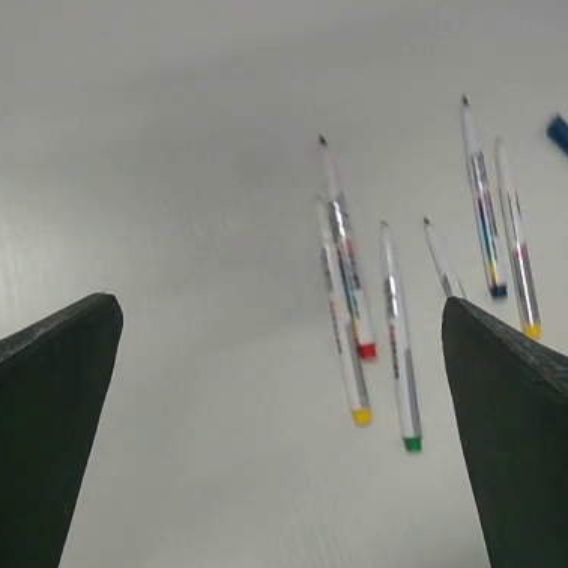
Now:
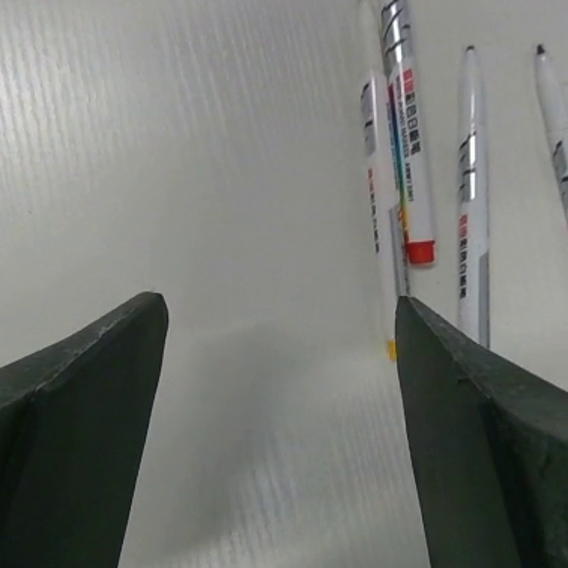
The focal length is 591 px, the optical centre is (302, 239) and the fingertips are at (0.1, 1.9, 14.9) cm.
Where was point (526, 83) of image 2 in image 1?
[421, 242]
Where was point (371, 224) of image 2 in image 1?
[334, 335]
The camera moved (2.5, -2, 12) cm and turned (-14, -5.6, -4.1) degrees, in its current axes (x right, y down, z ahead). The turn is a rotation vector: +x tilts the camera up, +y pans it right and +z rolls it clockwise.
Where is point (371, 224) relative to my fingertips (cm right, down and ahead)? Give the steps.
Match in image 1: (334, 335)
Lens distortion: small
Without the rotation = (334, 335) rotated by (14, 5.6, 4.1) degrees = (390, 194)
Disparity in y = 194 - 224 = -30 px
Pixels from centre = 194 - 239 = -45 px
Depth = (focal length × move down - pixels from centre × move ahead) / disparity = (591 × (-2) - (-45) × 12) / (-30) = (-1182 - (-540)) / (-30) = -642 / (-30) = 21.4 cm
Right of the camera = (x - centre x) × depth / focal length = (371 - 302) × 21.4 / 591 = 2.5 cm
Down from the camera = (y - centre y) × depth / focal length = (224 - 239) × 21.4 / 591 = -0.5 cm
From the fingertips = (right, down, depth) - fingertips = (2.5, -0.5, 21.4) - (0.1, 1.9, 14.9) = (2.4, -2.4, 6.5) cm
Between the fingers? no
